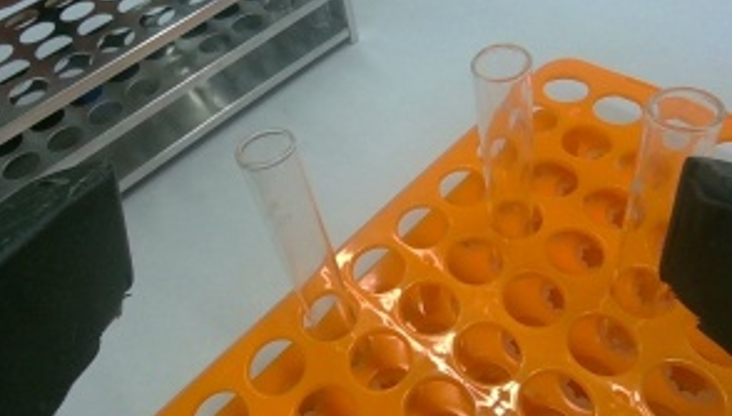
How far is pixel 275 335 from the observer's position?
17.3 centimetres

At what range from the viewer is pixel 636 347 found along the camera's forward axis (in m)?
0.154

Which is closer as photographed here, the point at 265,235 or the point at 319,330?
the point at 319,330

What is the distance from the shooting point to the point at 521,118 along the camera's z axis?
0.142m

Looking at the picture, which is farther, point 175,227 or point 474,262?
point 175,227

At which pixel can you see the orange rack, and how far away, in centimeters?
(451, 407), 15.4 centimeters

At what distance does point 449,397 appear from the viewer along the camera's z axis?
15.5 centimetres

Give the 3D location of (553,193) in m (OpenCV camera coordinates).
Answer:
(0.067, -0.006, 0.195)

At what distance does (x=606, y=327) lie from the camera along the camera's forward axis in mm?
161

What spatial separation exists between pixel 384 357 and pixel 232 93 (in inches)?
7.70

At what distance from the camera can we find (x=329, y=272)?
0.157 m

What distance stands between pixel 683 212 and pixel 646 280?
0.294ft

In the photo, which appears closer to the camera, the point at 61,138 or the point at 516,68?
the point at 516,68

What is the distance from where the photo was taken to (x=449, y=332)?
164 millimetres

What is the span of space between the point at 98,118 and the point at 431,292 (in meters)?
0.197

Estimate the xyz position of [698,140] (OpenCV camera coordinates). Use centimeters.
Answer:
(7.0, -1.4, 11.4)

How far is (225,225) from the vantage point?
0.267 metres
